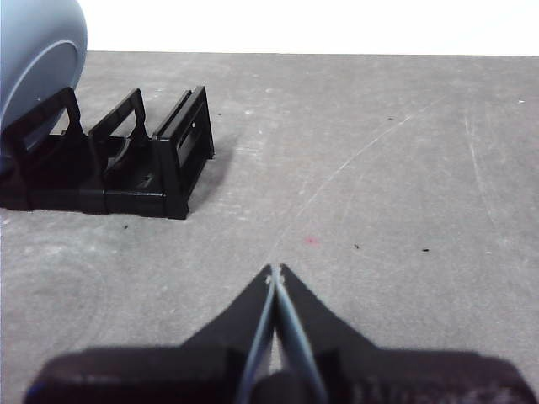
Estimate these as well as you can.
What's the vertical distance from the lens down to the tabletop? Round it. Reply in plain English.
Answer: The camera is at 8 inches.
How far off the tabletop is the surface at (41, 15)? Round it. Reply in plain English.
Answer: Its height is 6 inches.
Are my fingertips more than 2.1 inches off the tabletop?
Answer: Yes
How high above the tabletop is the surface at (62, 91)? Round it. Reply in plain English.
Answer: Its height is 3 inches.
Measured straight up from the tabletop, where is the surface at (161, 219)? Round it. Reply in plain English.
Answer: Its height is 0 inches.
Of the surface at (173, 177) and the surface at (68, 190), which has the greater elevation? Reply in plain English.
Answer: The surface at (173, 177) is higher.
